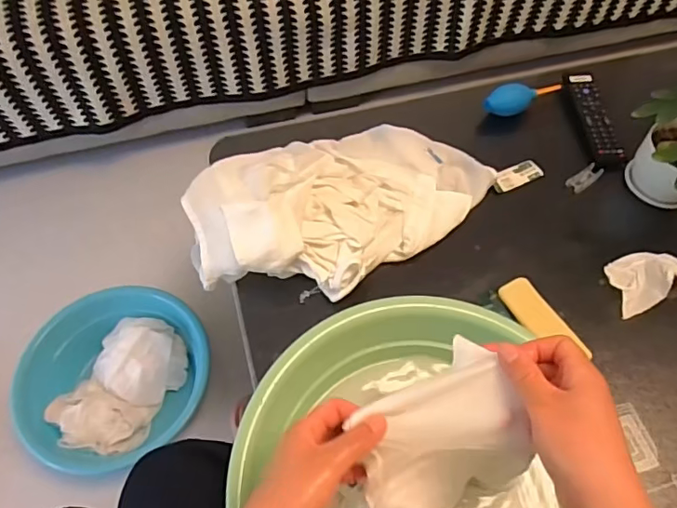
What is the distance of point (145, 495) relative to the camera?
0.52m

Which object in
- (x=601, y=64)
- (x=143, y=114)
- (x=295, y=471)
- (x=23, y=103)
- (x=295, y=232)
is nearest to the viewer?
(x=295, y=471)

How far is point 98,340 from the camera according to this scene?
1.03 meters

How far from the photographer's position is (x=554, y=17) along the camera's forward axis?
1358 millimetres

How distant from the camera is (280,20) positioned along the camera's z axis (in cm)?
116.1

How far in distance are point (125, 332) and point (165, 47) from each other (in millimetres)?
614

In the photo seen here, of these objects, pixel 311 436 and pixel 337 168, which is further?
pixel 337 168

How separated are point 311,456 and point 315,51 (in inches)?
42.42

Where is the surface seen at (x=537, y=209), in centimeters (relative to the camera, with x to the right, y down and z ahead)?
(29.6, -6.6, 77.4)

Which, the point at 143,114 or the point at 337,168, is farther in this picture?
the point at 143,114

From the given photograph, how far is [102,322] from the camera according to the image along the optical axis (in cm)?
103.2

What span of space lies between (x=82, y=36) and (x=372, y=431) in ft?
3.48

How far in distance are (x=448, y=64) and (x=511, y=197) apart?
720 mm

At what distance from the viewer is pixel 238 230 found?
0.64 m

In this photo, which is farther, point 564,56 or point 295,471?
point 564,56

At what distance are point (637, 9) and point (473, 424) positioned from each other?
148.2 centimetres

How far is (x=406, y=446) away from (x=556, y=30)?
135.4 centimetres

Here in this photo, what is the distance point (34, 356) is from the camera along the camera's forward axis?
37.72 inches

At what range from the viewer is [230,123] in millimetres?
1421

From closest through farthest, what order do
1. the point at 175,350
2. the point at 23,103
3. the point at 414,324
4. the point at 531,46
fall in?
the point at 414,324 < the point at 175,350 < the point at 23,103 < the point at 531,46

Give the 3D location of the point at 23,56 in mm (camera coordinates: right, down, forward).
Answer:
(-648, -407, 1072)

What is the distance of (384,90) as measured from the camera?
4.553 ft

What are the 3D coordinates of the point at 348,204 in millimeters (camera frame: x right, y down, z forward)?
(13, -67, 707)
